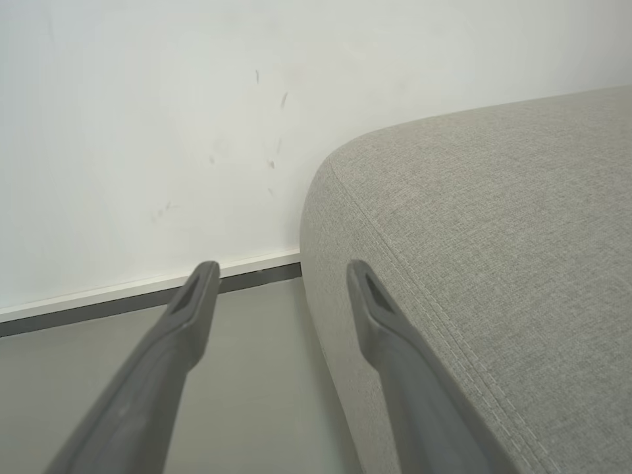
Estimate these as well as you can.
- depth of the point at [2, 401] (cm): 44.1
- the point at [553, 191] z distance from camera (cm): 21.0
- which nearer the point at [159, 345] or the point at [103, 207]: point at [159, 345]
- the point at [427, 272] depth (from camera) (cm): 19.6
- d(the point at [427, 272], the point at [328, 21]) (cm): 35.9
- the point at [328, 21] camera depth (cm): 40.7
